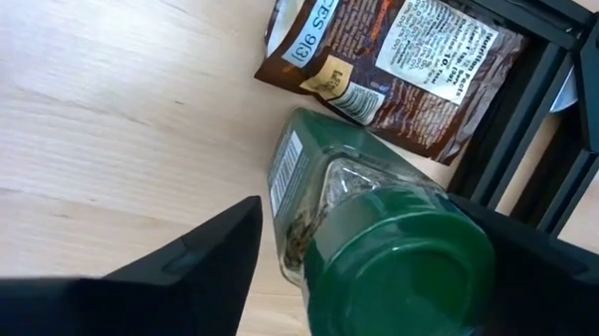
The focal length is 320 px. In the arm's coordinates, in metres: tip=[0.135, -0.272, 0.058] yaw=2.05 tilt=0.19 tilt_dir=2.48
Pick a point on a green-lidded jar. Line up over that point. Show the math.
Green-lidded jar: pixel (399, 247)
Where the gripper would land: (349, 211)
Error right in the image ≈ -0.002 m
Error up in the image ≈ 0.013 m, after correcting for the viewing angle (in raw pixels, the point is below the landing spot)
Image right, in the arm's axes = (cos(yaw), sin(yaw)) = (cos(2.05), sin(2.05)) = (-0.461, 0.887)
Image up, in the arm's axes = (-sin(yaw), cos(yaw)) = (-0.887, -0.461)
Move = error right · image right + error up · image up = -0.002 · (-0.461, 0.887) + 0.013 · (-0.887, -0.461) = (-0.011, -0.008) m
Goal = tip + move = (0.135, -0.272) + (-0.011, -0.008) = (0.124, -0.280) m
Length of the move = √((-0.011)² + (-0.008)²) = 0.014 m
Lined up before the move (within 0.02 m)? 0.014 < 0.02, so yes
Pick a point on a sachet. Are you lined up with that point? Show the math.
Sachet: pixel (399, 59)
Where the gripper would land: (349, 211)
Error right in the image ≈ 0.037 m
Error up in the image ≈ 0.051 m
Image right, in the arm's axes = (cos(yaw), sin(yaw)) = (cos(2.05), sin(2.05)) = (-0.461, 0.887)
Image up, in the arm's axes = (-sin(yaw), cos(yaw)) = (-0.887, -0.461)
Move = error right · image right + error up · image up = 0.037 · (-0.461, 0.887) + 0.051 · (-0.887, -0.461) = (-0.062, 0.009) m
Goal = tip + move = (0.135, -0.272) + (-0.062, 0.009) = (0.073, -0.263) m
Length of the move = √((-0.062)² + 0.009²) = 0.063 m
Lined up (within 0.02 m)? 0.063 ≥ 0.02, so no
